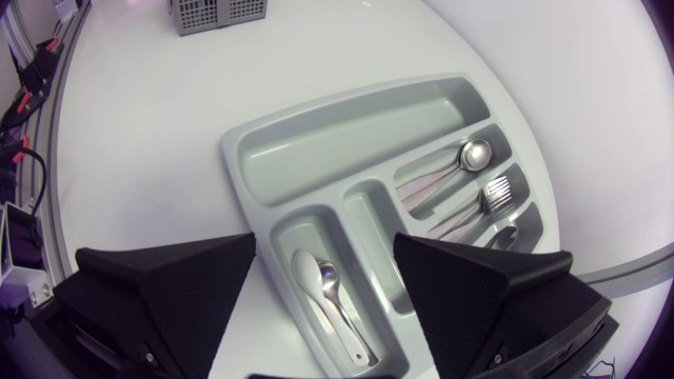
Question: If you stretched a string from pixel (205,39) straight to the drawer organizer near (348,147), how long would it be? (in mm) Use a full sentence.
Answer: The drawer organizer near (348,147) lies at a distance from pixel (205,39) of about 262 millimeters.

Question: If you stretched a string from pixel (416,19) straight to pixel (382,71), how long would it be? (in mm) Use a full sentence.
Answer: Pixel (382,71) lies at a distance from pixel (416,19) of about 272 millimeters.

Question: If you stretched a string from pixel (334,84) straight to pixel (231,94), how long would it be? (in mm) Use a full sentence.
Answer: Pixel (231,94) lies at a distance from pixel (334,84) of about 130 millimeters.

